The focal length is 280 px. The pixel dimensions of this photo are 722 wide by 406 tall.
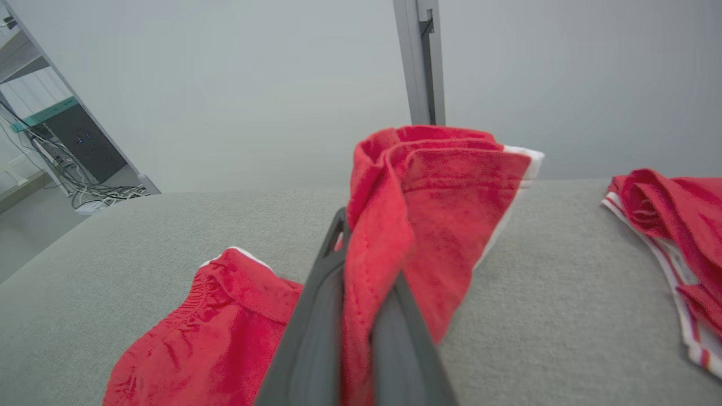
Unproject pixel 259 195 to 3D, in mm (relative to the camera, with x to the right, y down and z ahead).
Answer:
(-142, -3, 393)

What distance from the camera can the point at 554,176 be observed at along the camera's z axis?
1.756 feet

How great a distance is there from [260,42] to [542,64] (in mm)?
502

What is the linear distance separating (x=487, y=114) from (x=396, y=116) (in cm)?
16.7

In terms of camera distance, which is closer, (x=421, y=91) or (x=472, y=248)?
(x=472, y=248)

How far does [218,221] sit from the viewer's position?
0.353 m

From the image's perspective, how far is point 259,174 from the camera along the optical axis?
31.28 inches

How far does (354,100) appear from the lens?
1.836ft

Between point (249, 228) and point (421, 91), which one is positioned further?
point (421, 91)

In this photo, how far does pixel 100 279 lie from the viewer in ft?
1.023

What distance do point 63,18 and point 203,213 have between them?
0.749 meters

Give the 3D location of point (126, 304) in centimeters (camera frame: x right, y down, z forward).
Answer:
(-22.7, 10.5, 26.4)

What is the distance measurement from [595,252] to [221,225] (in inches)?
14.68

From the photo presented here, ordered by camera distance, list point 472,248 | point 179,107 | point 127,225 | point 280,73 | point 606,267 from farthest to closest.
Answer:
point 179,107 → point 280,73 → point 127,225 → point 606,267 → point 472,248

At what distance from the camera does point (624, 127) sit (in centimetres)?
44.6

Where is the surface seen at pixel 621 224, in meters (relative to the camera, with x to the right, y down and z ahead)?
(0.210, 0.022, 0.216)

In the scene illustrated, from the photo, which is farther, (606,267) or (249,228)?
(249,228)

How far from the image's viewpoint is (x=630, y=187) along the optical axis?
0.685 ft

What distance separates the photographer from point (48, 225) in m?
1.519

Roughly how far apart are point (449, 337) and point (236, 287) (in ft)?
0.492

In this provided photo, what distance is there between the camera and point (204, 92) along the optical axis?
2.181 ft

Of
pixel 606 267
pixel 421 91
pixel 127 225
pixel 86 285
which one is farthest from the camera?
pixel 421 91

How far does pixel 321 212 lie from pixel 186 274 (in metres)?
0.150
